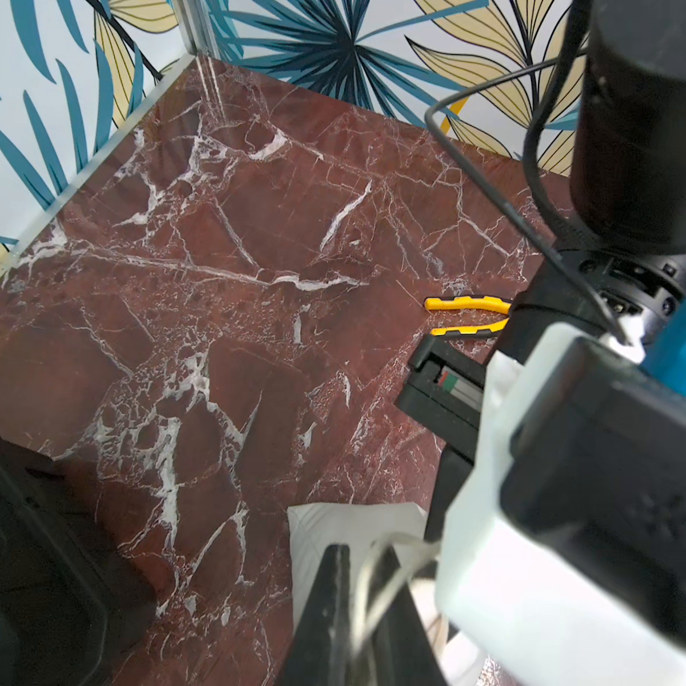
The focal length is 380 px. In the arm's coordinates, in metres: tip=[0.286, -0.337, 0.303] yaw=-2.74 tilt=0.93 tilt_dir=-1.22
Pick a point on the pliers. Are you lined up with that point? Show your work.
Pliers: at (489, 303)
Where the gripper would land if lowered straight down: (339, 548)
Error right in the picture ~ 0.172 m
Error up in the picture ~ 0.238 m
Picture right, in the arm's axes = (cos(yaw), sin(yaw)) = (cos(-2.74), sin(-2.74)) = (-0.920, -0.391)
Picture up, in the arm's axes = (-sin(yaw), cos(yaw)) = (0.391, -0.920)
Move = error right * picture right + error up * picture up = 0.172 * (-0.920, -0.391) + 0.238 * (0.391, -0.920) = (-0.065, -0.286) m
Goal = tip + move = (0.286, -0.337) + (-0.065, -0.286) = (0.221, -0.623) m
Length of the move = sqrt((-0.065)**2 + (-0.286)**2) = 0.293 m
Lined up (within 0.02 m)? 0.293 >= 0.02, so no
